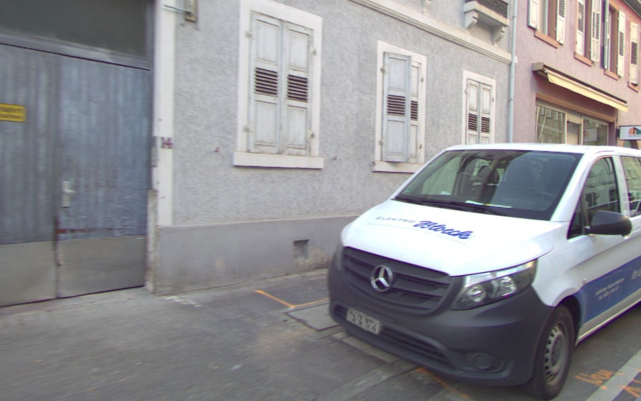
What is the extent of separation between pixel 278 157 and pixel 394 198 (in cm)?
210

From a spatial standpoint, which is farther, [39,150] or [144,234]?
[144,234]

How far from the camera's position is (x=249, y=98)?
18.0 feet

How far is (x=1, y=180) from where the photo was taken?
399 cm

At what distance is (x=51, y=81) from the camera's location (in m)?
4.21

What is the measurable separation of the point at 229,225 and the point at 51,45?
2636 millimetres

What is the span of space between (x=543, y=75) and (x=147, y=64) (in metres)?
10.1

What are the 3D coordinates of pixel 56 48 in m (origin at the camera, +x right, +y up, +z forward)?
(-2.64, 1.46, 4.19)

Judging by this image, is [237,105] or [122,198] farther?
[237,105]

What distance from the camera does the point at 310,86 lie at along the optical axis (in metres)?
6.12

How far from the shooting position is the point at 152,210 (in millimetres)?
4835

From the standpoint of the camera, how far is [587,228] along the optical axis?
135 inches

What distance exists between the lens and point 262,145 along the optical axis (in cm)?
567

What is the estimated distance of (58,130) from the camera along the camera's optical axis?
4.26 m

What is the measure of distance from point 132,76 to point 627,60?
17.6m

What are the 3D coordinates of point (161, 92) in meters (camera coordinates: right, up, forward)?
(-1.80, 1.17, 4.75)

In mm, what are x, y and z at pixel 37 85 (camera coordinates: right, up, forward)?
(-2776, 1082, 4117)

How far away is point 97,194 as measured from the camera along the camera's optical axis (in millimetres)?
4572

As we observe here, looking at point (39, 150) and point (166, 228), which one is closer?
point (39, 150)

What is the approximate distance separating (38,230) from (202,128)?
77.6 inches

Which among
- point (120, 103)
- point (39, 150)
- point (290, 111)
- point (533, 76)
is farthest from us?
point (533, 76)

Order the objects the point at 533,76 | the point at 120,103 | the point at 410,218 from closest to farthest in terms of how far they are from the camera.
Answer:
the point at 410,218
the point at 120,103
the point at 533,76

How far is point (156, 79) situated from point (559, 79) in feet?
33.6
